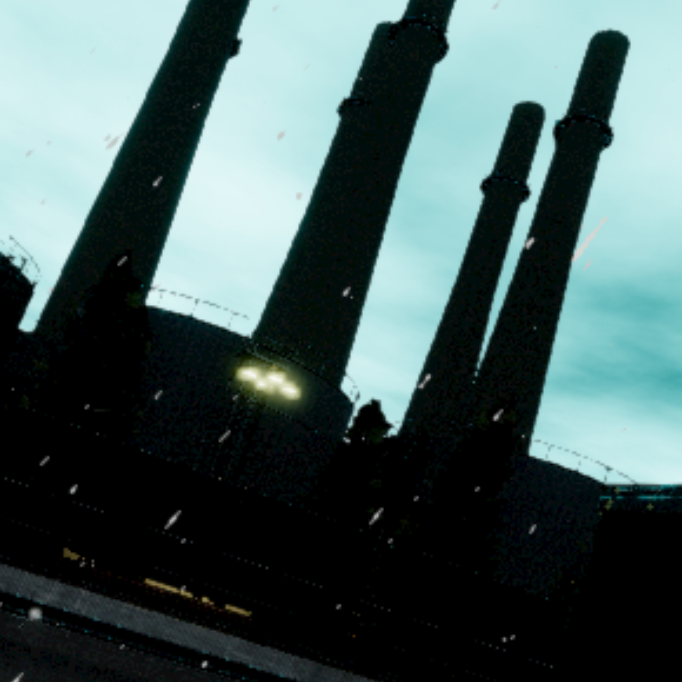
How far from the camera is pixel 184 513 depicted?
22.2 meters

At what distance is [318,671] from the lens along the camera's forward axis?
19056mm

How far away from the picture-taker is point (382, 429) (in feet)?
128

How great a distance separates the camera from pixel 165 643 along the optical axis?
48.9ft

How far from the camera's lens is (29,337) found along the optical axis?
5803cm

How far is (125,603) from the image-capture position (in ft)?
64.3

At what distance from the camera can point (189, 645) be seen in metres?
15.6

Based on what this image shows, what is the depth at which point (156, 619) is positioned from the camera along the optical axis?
18244 mm
